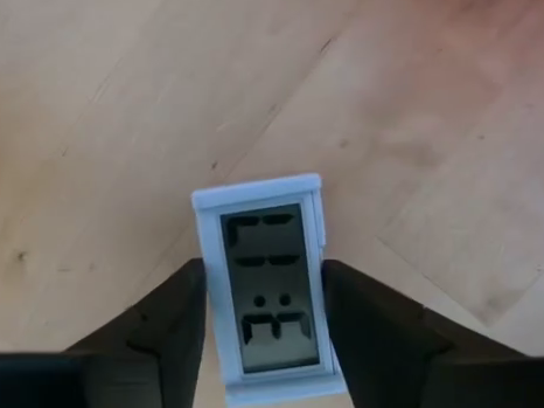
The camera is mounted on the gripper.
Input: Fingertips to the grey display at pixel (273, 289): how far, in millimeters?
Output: 6 mm.
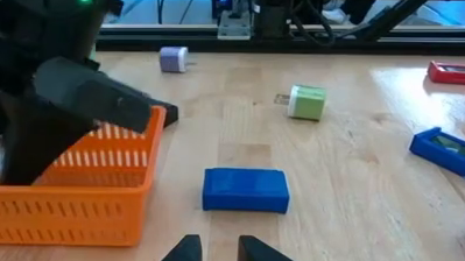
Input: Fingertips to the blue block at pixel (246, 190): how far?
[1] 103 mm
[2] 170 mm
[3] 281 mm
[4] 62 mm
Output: [2] 170 mm
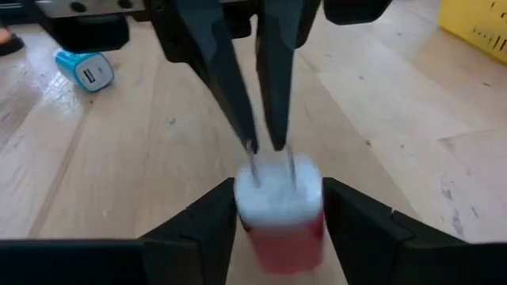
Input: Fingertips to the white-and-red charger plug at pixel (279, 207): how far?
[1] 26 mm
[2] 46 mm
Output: [1] 26 mm
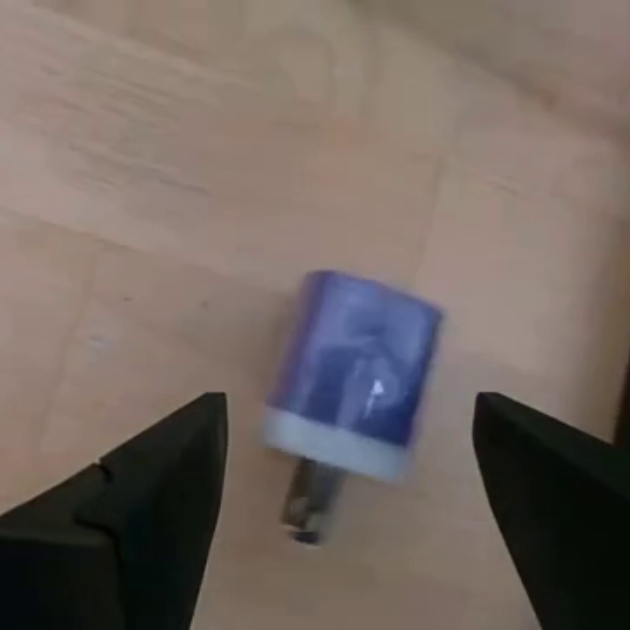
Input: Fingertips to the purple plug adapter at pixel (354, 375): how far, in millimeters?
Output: 8 mm.
